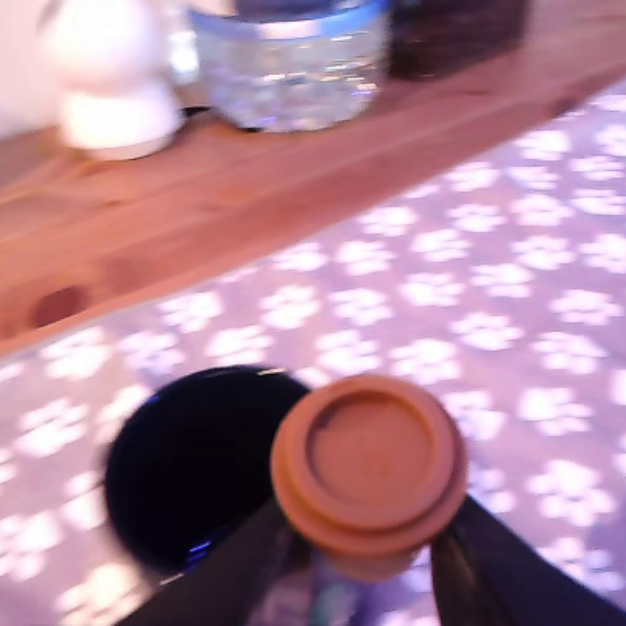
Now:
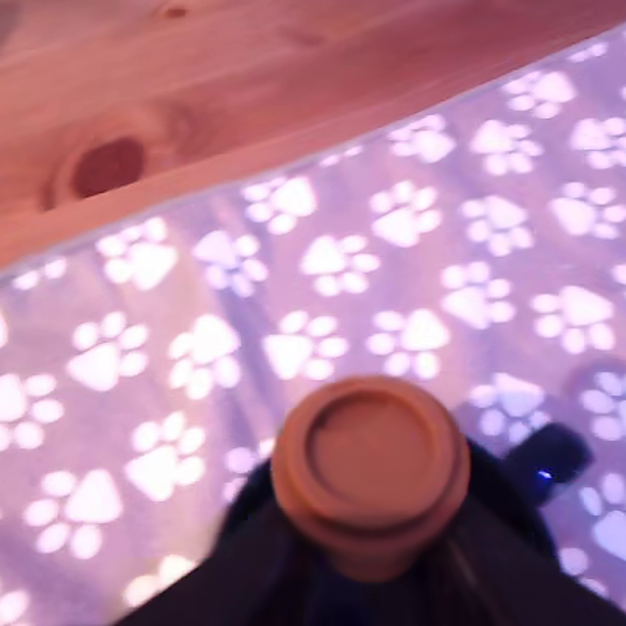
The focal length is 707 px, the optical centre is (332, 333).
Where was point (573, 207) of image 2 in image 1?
[418, 288]
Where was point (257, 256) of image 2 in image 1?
[176, 347]
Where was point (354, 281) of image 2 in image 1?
[252, 355]
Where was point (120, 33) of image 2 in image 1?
[69, 220]
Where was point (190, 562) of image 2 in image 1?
[117, 570]
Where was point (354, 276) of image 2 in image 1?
[252, 352]
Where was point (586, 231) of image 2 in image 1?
[430, 302]
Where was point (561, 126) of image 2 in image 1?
[405, 239]
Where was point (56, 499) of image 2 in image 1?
[6, 537]
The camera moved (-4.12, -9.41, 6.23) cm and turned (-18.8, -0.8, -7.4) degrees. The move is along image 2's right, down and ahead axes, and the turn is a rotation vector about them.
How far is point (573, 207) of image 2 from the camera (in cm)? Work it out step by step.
In image 1: (418, 288)
Lens distortion: small
Without the rotation = (418, 288) rotated by (18.8, 0.8, 7.4) degrees = (456, 55)
Parallax in y = 55 - 207 = -152 px
Pixels from centre = 55 - 333 = -278 px
Depth = (focal length * move down - pixels from centre * move ahead) / parallax = (707 * (-9.41) - (-278) * 6.23) / (-152) = (-6652.87 - (-1731.94)) / (-152) = -4920.93 / (-152) = 32.4 cm
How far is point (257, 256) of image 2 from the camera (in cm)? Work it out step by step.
In image 1: (176, 347)
Lens distortion: small
Without the rotation = (176, 347) rotated by (18.8, 0.8, 7.4) degrees = (193, 88)
Parallax in y = 88 - 256 = -168 px
Pixels from centre = 88 - 333 = -245 px
Depth = (focal length * move down - pixels from centre * move ahead) / parallax = (707 * (-9.41) - (-245) * 6.23) / (-168) = (-6652.87 - (-1526.35)) / (-168) = -5126.52 / (-168) = 30.5 cm
